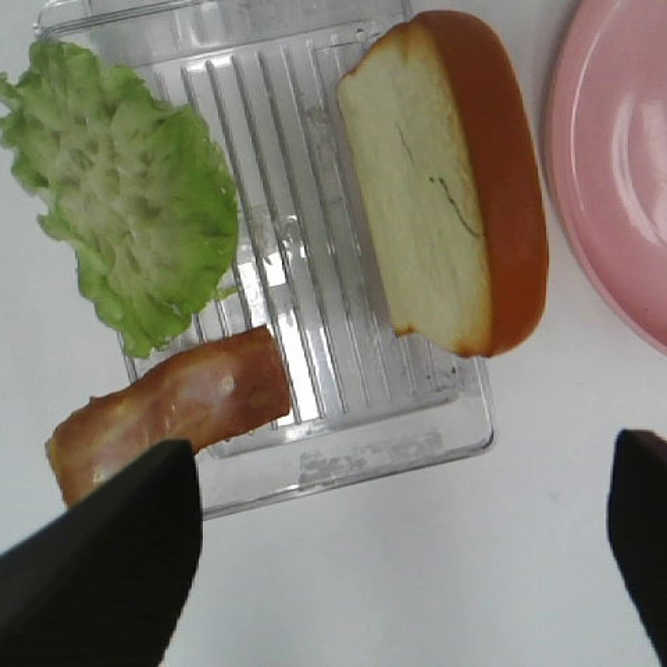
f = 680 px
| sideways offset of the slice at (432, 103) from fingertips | Right by 10mm. |
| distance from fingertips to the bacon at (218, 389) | 198mm. |
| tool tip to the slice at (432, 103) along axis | 89mm. |
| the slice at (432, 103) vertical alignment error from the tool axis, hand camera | Up by 57mm. |
